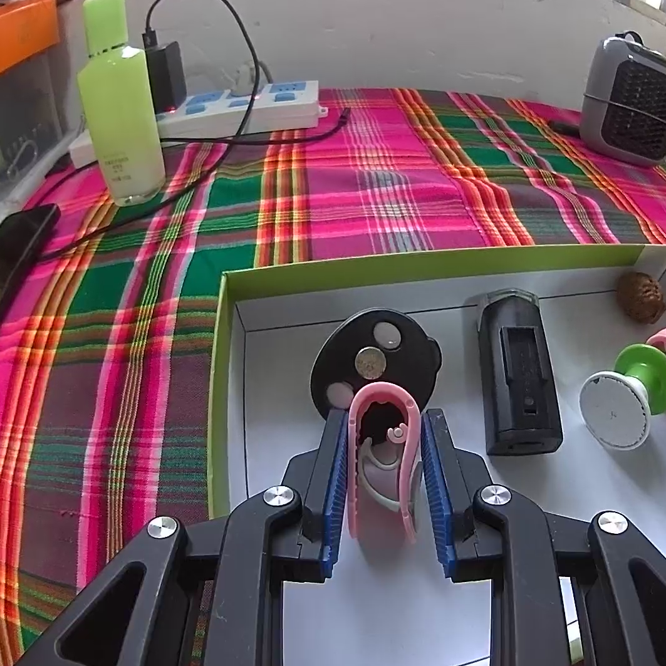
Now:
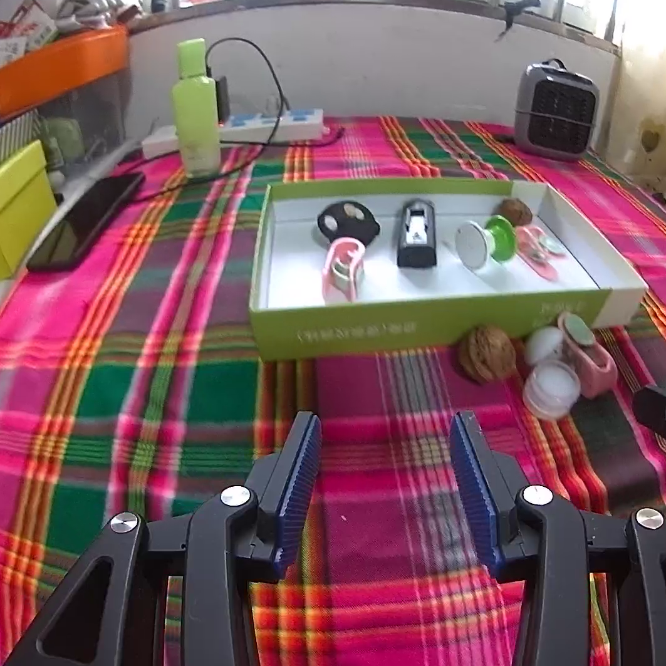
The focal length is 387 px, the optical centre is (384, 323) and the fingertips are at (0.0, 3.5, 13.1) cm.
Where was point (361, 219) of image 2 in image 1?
[407, 348]
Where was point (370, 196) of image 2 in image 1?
[415, 280]
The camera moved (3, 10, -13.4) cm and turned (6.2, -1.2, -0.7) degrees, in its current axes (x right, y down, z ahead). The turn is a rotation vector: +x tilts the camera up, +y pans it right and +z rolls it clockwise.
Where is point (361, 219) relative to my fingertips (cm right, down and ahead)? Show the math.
Same point in image 1: (407, 348)
Lens distortion: small
Without the rotation = (407, 348) rotated by (-6.2, 1.2, 0.7) degrees = (415, 391)
Shift in y = 391 − 219 = 172 px
Pixels from centre = 391 − 323 = 68 px
Depth = (focal length × move down − pixels from centre × move ahead) / shift = (387 × 10 − 68 × (-13.4)) / 172 = (3870 − (-911.2)) / 172 = 4781.2 / 172 = 27.8 cm
Right of the camera ≈ -1.7 cm
Down from the camera ≈ -7.7 cm
Offset = (right, down, depth) − fingertips = (-1.7, -7.7, 27.8) − (0.0, 3.5, 13.1) = (-1.7, -11.2, 14.7) cm
Between the fingers? no
